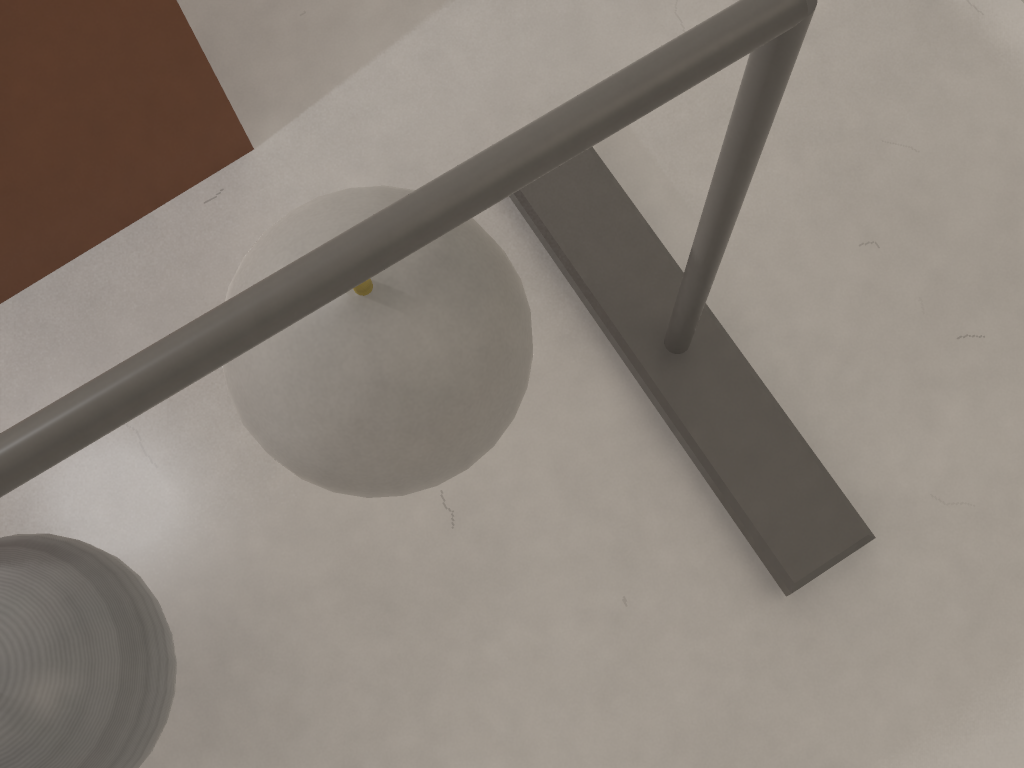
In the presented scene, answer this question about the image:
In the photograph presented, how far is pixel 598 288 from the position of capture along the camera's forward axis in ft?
1.19

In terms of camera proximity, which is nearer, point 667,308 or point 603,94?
point 603,94

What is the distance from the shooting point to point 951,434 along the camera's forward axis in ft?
1.18

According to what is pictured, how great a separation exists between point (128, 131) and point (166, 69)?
0.081 ft

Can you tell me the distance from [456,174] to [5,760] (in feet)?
0.52

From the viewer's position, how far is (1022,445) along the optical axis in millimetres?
357

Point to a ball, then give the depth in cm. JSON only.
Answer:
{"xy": [386, 357], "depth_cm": 18.8}

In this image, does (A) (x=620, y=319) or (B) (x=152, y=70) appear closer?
(B) (x=152, y=70)

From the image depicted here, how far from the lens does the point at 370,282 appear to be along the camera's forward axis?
18.6 centimetres

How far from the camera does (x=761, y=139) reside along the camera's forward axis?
0.739 feet

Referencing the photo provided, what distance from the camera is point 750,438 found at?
0.35 meters

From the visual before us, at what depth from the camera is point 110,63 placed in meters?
0.32

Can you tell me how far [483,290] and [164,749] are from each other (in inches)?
8.32

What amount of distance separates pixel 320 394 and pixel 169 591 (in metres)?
0.19

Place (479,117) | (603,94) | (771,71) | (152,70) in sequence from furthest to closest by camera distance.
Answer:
(479,117), (152,70), (771,71), (603,94)

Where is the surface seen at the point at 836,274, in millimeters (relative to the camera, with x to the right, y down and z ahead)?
(103, -35, 374)

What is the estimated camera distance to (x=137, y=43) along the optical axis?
31.6cm

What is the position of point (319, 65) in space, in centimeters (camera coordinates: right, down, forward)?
(-6.6, -10.8, 40.1)
